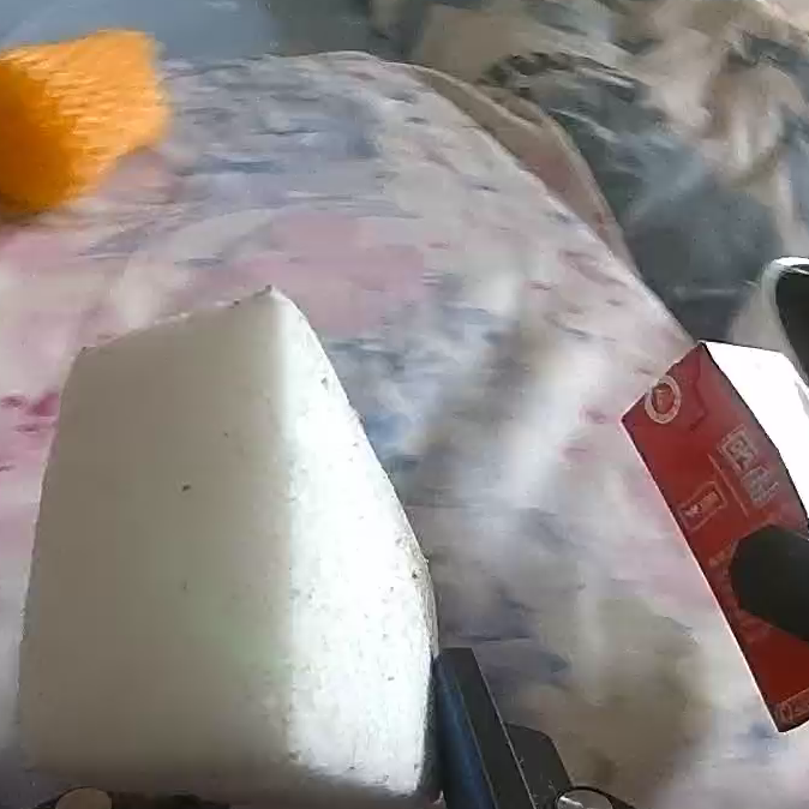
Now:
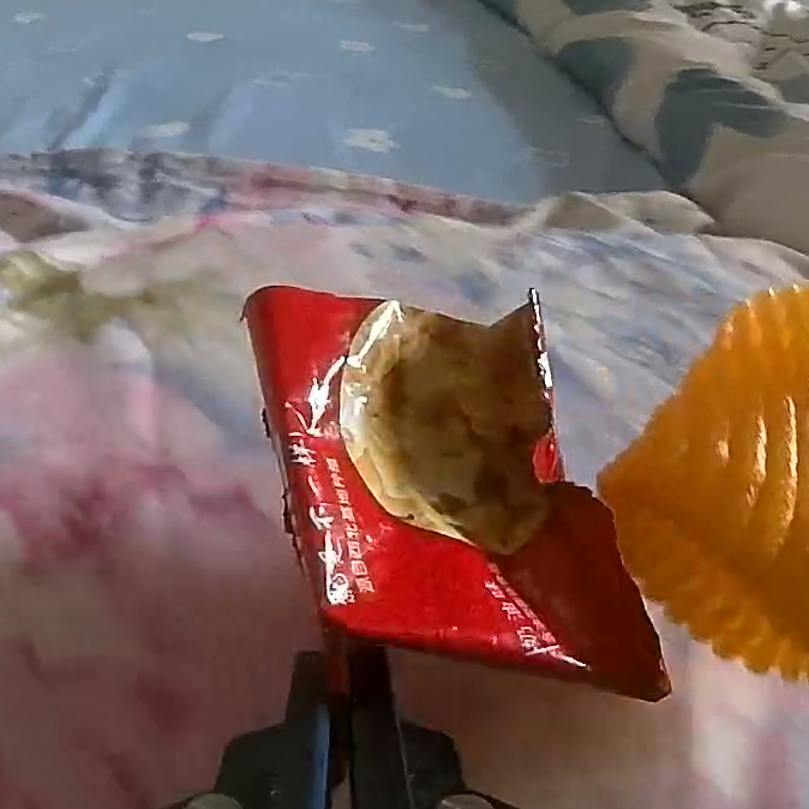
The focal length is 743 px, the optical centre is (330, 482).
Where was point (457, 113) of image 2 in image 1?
[220, 19]
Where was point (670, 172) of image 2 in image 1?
[402, 50]
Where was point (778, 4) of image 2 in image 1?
out of view
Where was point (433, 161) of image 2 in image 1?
[179, 53]
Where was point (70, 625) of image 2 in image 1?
out of view
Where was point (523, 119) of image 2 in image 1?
[282, 21]
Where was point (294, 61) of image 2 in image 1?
out of view
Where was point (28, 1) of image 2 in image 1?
out of view
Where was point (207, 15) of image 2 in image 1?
out of view
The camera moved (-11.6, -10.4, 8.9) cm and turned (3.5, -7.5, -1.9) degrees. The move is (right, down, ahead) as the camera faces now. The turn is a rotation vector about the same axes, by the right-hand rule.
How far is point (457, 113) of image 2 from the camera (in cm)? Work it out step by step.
Same point in image 1: (220, 19)
Lens distortion: too large to triangulate
Estimated depth ~ 56.2 cm
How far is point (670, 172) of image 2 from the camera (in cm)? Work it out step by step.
Same point in image 1: (402, 50)
Lens distortion: too large to triangulate
Estimated depth ~ 51.8 cm
